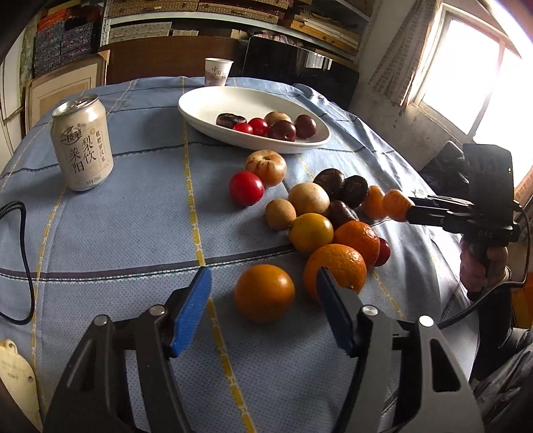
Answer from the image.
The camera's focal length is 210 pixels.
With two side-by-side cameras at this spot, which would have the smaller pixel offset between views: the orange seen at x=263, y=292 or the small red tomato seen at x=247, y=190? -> the small red tomato
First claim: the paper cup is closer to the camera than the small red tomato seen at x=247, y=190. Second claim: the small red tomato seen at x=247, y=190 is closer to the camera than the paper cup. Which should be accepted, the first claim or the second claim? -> the second claim
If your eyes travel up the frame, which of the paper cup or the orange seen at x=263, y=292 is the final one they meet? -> the paper cup
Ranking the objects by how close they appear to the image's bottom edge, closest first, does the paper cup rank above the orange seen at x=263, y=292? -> no
